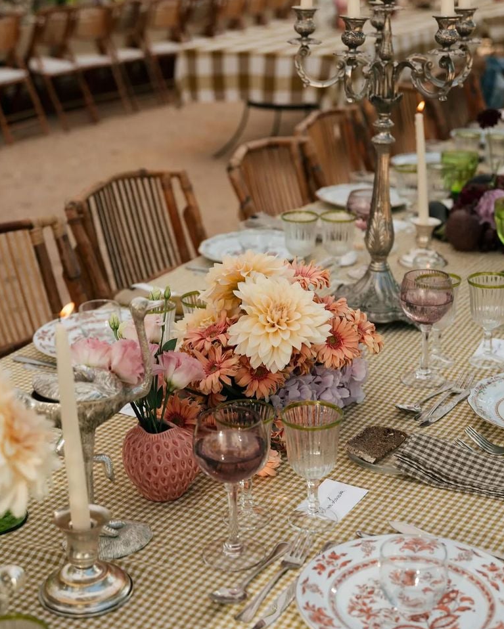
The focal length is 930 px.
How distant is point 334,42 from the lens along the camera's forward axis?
5.38m

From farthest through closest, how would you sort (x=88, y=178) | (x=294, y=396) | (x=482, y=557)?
(x=88, y=178)
(x=294, y=396)
(x=482, y=557)

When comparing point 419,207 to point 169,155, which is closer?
point 419,207

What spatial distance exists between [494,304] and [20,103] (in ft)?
21.0

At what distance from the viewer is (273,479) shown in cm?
126

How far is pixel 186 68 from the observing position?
214 inches

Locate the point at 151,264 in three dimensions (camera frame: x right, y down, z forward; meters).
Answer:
(-0.27, -0.14, 2.52)

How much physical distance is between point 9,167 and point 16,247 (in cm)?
437

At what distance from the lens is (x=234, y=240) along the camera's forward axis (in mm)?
2214

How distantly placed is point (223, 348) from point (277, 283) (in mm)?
120

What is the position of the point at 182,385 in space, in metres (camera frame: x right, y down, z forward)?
(-0.09, 0.09, 1.19)

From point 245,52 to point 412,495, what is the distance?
4.47 meters

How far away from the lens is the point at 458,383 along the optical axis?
59.9 inches

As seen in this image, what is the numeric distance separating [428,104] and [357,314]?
261cm

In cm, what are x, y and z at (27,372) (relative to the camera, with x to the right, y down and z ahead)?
(-39, 10, 162)

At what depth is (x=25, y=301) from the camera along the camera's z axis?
2103 millimetres

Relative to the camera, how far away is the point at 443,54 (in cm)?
159

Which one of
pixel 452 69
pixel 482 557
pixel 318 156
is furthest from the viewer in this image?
pixel 318 156

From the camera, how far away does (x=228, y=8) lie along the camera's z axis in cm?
834

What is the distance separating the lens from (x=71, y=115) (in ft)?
25.6

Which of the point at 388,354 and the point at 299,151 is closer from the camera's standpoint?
the point at 388,354

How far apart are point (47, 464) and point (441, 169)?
1.69 metres
